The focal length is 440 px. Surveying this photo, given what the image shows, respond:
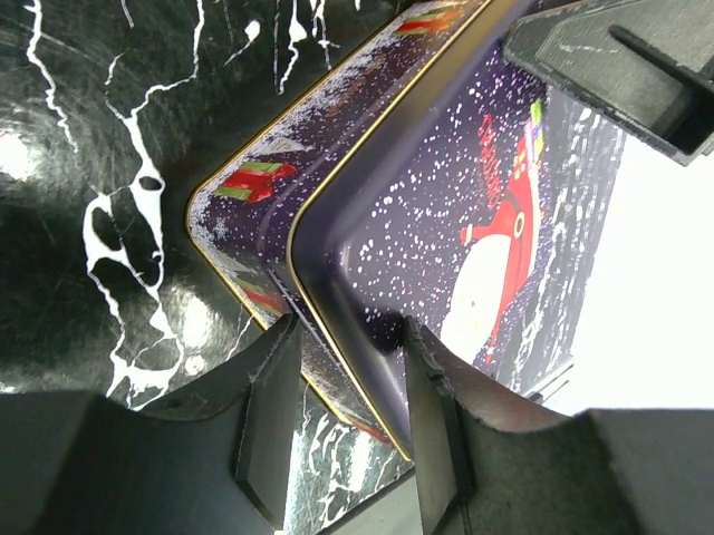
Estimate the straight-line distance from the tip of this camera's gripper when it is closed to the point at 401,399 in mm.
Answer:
32

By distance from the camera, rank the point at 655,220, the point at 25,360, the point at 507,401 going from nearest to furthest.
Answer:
the point at 507,401 < the point at 25,360 < the point at 655,220

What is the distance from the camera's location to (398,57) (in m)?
0.163

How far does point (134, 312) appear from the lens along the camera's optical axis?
0.478ft

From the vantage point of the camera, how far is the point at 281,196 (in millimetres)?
122

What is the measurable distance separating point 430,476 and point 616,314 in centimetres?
76.0

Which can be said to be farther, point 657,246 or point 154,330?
point 657,246

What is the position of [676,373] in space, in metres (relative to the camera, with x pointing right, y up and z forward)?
(0.507, -0.163, 0.686)

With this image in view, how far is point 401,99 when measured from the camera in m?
0.138

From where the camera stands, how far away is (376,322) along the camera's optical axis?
136mm

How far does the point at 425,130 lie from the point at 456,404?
0.091 metres

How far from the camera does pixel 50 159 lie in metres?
0.118

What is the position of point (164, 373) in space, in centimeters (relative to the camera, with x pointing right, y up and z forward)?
(-7.2, -3.8, 16.0)

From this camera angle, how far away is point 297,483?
0.238m

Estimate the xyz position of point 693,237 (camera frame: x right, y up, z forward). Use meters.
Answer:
(0.511, 0.051, 0.656)

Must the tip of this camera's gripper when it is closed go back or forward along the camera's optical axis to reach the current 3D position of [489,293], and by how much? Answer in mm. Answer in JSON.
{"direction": "forward", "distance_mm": 58}

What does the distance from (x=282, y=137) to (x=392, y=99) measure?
41 millimetres

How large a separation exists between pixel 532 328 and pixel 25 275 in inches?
19.85

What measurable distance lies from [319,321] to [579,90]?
13.0 centimetres

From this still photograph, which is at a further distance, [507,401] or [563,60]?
[563,60]

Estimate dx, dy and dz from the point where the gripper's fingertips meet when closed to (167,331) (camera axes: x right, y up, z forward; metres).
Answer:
(-0.067, -0.002, 0.008)

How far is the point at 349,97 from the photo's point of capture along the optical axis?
155 mm

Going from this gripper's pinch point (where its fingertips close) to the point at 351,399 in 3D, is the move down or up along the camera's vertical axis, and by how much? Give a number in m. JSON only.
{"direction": "down", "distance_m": 0.029}

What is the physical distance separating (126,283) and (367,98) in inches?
3.98

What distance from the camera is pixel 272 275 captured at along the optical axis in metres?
0.123

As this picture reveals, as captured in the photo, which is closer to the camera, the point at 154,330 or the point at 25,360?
the point at 25,360

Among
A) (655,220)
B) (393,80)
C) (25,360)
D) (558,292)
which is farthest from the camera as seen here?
(655,220)
